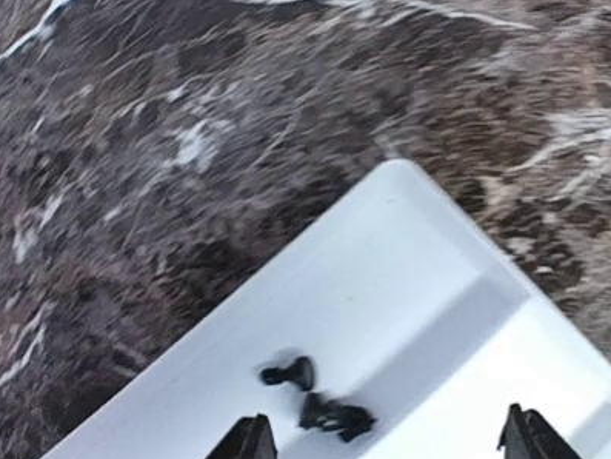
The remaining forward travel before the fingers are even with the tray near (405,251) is 14 cm.
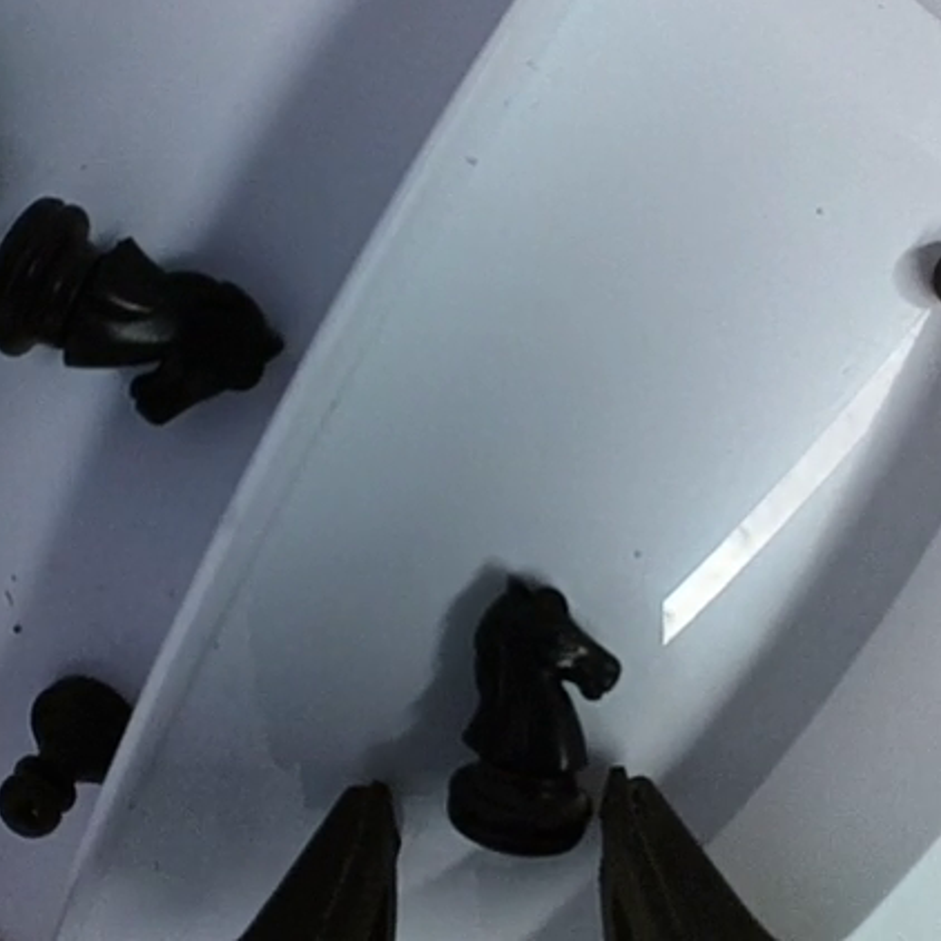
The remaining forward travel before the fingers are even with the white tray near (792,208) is 2 cm.
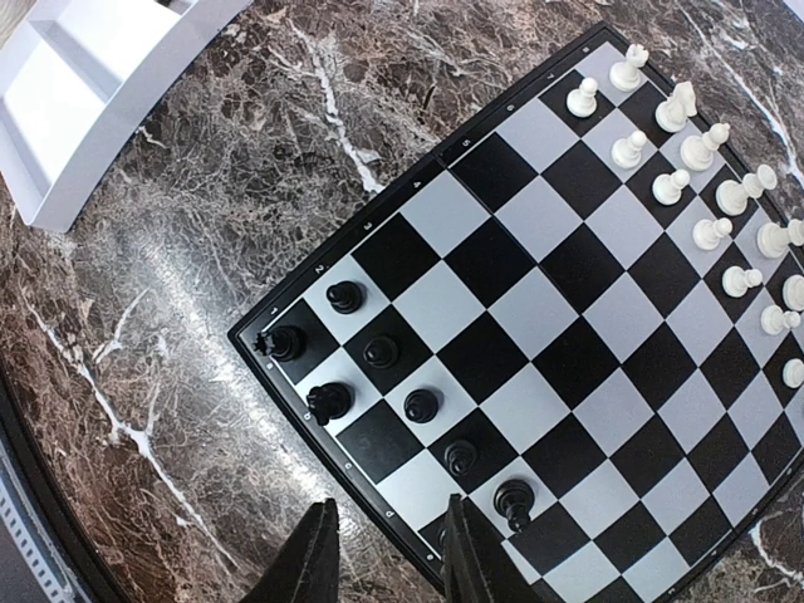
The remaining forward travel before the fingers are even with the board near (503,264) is 12 cm.
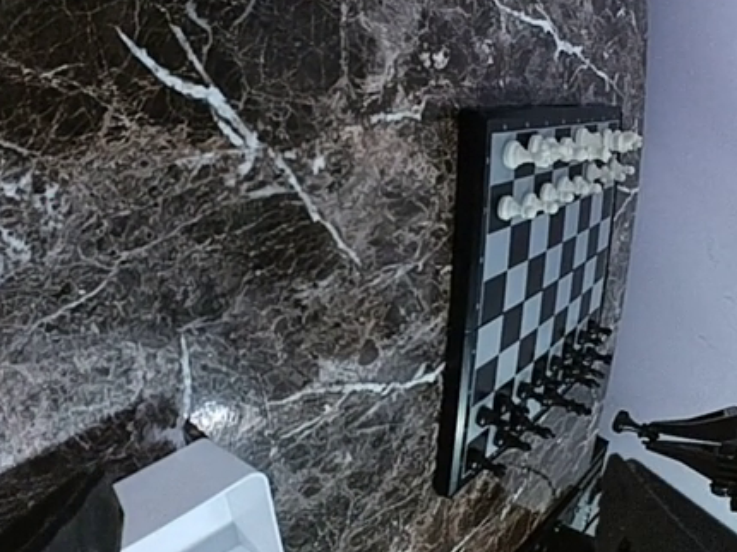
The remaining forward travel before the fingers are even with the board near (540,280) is 31 cm.
